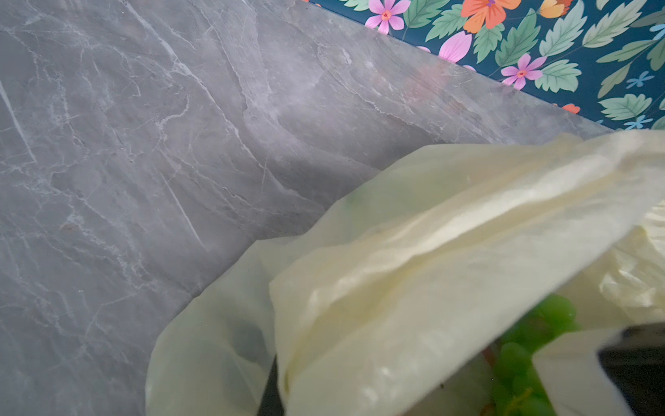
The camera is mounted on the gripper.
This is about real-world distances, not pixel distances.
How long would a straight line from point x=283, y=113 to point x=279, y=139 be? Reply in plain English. The distance is about 1.2 in.
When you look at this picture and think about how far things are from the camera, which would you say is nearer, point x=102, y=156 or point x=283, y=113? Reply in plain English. Pretty sure it's point x=102, y=156.
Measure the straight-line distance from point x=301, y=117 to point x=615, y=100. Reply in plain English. Roughly 22.4 in.
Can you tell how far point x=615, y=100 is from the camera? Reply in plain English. About 20.4 in from the camera.
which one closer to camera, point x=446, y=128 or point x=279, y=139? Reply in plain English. That's point x=279, y=139.
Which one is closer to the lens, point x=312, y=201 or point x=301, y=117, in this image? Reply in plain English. It looks like point x=312, y=201 is nearer.
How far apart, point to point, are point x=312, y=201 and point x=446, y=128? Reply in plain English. Around 8.3 in, point to point.
